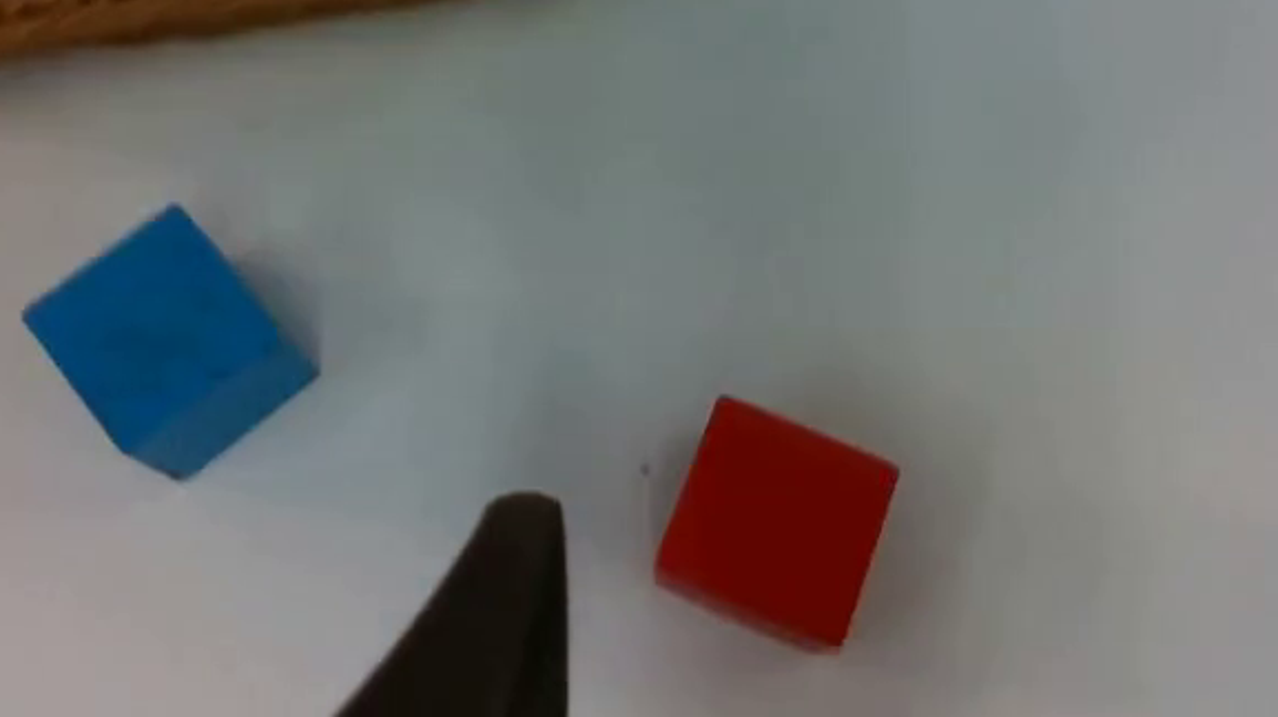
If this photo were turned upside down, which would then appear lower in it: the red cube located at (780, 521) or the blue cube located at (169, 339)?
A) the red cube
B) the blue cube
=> B
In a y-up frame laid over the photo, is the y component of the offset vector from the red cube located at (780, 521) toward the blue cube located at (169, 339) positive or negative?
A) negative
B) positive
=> B
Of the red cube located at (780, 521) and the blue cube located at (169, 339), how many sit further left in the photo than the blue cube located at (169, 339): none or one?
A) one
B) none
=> B
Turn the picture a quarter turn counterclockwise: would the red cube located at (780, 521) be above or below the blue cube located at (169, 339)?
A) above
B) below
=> A
